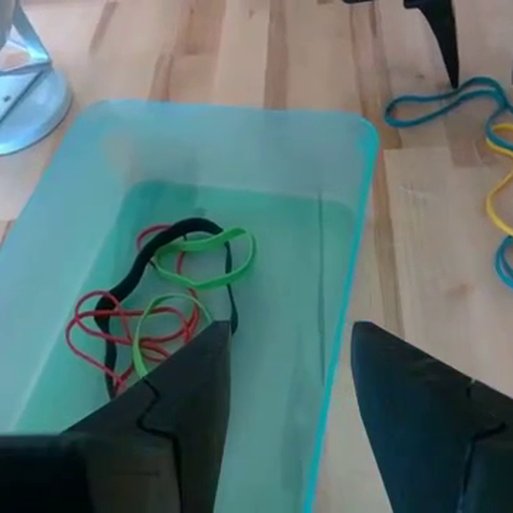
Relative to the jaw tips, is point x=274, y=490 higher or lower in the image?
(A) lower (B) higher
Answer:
A
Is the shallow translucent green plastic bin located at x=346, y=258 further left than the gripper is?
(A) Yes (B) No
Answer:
B
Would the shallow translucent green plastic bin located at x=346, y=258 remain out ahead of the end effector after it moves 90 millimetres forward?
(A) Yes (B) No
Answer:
A
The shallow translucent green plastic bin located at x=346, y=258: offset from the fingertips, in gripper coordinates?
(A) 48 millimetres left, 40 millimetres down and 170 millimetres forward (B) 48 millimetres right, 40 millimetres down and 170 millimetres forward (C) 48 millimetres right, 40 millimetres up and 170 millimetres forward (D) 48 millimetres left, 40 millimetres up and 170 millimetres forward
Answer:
B
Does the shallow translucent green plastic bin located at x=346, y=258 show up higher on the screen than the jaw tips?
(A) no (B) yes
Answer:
B
